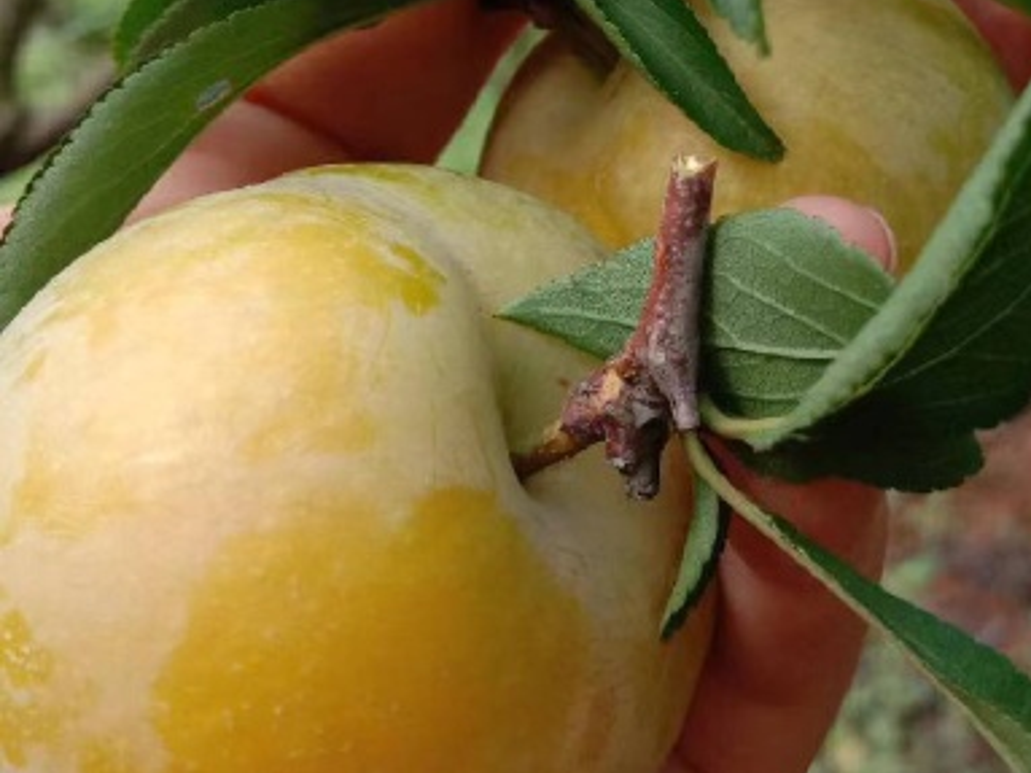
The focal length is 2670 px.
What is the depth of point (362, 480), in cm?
20.4
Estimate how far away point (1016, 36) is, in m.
0.30
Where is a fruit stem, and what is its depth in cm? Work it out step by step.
Location: (647, 354)
Edges: (609, 461), (714, 165)
Size in pixels = √((714 − 609)² + (461 − 165)²) = 314 px
Real size ≈ 2.5 cm
Depth = focal length × real size / size in pixels = 2670 × 2.5 / 314 = 21.3 cm
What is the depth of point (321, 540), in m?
0.20
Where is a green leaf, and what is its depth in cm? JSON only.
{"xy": [940, 319], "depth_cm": 19.2}
